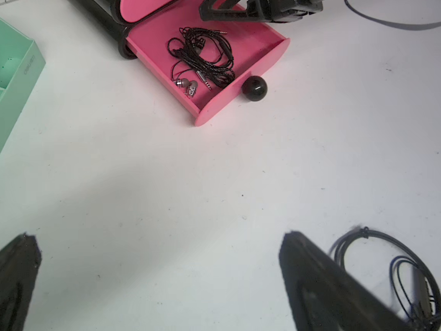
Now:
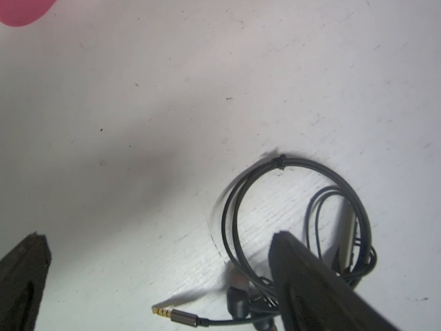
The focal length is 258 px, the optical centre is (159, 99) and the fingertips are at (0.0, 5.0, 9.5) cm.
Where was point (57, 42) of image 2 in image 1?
[212, 139]
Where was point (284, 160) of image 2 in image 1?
[368, 231]
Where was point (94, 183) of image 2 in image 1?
[239, 231]
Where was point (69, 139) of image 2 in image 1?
[221, 198]
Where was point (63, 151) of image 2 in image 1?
[217, 206]
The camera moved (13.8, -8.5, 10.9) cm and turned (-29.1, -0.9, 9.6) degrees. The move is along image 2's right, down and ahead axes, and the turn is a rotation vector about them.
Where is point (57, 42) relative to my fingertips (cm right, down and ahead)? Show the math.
In image 1: (212, 139)
Lens distortion: small
Without the rotation = (212, 139) rotated by (29.1, 0.9, -9.6) degrees = (214, -7)
Disparity in x = 214 − 57 = 157 px
Pixels from centre = 214 − 159 = 55 px
Depth = (focal length × move right − pixels from centre × move ahead) / disparity = (258 × 13.8 − 55 × 10.9) / 157 = (3560.4 − 599.5) / 157 = 2960.9 / 157 = 18.9 cm
Right of the camera ≈ -7.5 cm
Down from the camera ≈ -3.9 cm
From the fingertips = (right, down, depth) − fingertips = (-7.5, -3.9, 18.9) − (0.0, 5.0, 9.5) = (-7.5, -8.9, 9.4) cm
If I closed now, would that point be between the fingertips? no
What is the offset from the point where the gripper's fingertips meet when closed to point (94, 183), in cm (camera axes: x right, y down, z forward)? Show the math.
In image 1: (239, 231)
Lens distortion: small
Without the rotation = (239, 231) rotated by (29.1, 0.9, -9.6) degrees = (244, 77)
Disparity in x = 244 − 94 = 150 px
Pixels from centre = 244 − 159 = 85 px
Depth = (focal length × move right − pixels from centre × move ahead) / disparity = (258 × 13.8 − 85 × 10.9) / 150 = (3560.4 − 926.5) / 150 = 2633.9 / 150 = 17.6 cm
Right of the camera ≈ -4.4 cm
Down from the camera ≈ 5.4 cm
From the fingertips = (right, down, depth) − fingertips = (-4.4, 5.4, 17.6) − (0.0, 5.0, 9.5) = (-4.4, 0.4, 8.1) cm
If I closed now, would that point be between the fingertips? no
